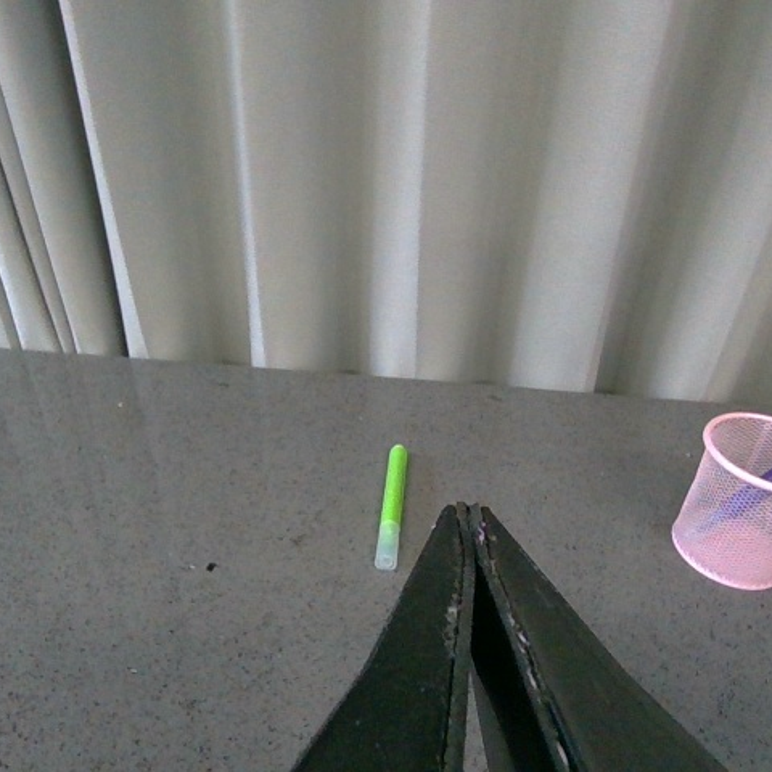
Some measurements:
Query: How far must the end effector move forward until its tips are level with the green marker at (x=386, y=558)? Write numbers in words.
Result: twenty-six centimetres
Query: Horizontal and vertical move so the jaws point at the green marker at (x=386, y=558)? Write numbers in words.
Result: left two centimetres, down twenty-six centimetres
